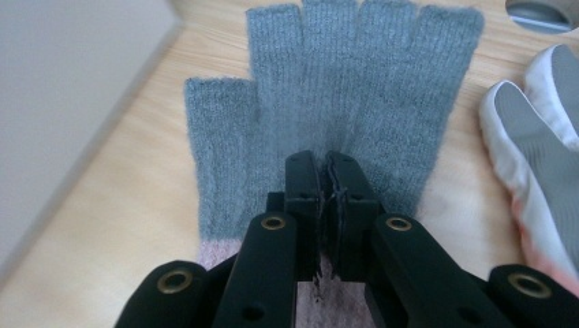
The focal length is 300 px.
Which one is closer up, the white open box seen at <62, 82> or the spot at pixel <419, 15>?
The spot at pixel <419, 15>
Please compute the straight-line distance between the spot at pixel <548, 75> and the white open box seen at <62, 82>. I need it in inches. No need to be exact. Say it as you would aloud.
Eleven inches
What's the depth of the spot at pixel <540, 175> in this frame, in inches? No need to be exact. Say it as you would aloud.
Five inches
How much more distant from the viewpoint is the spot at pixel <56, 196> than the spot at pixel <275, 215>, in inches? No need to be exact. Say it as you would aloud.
Five inches
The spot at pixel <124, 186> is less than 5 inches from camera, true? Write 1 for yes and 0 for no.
0
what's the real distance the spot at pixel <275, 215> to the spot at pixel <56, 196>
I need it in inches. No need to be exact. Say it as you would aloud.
Eight inches
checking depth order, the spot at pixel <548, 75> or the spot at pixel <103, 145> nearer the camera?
The spot at pixel <548, 75>
